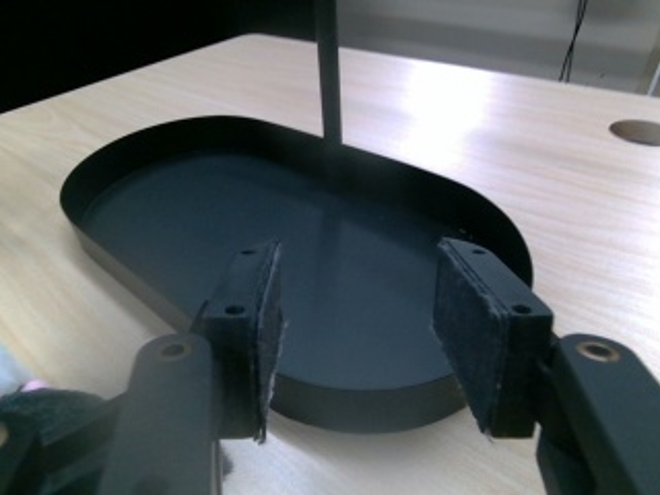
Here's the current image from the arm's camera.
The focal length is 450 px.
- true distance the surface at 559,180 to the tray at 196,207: 25.2 centimeters
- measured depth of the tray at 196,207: 30.5 centimeters
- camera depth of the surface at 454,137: 37.7 centimeters
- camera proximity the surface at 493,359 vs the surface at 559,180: the surface at 493,359
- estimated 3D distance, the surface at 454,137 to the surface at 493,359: 33.3 centimeters
